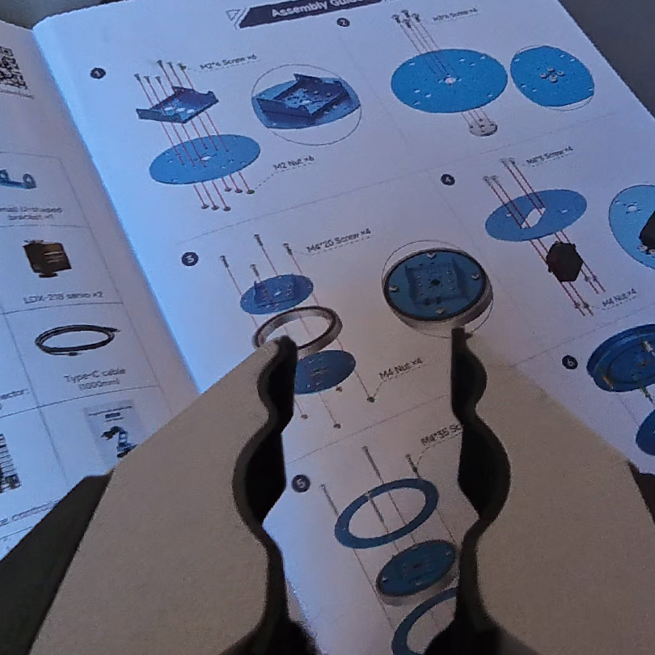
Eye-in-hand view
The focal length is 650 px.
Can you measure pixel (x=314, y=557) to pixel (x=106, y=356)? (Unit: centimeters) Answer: 7.9
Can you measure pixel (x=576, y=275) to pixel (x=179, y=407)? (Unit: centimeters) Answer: 14.0
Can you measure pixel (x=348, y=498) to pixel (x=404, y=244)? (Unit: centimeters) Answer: 9.1
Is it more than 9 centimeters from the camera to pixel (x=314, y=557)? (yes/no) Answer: yes
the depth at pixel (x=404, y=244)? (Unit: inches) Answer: 8.9
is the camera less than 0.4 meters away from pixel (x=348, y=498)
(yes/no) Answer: yes
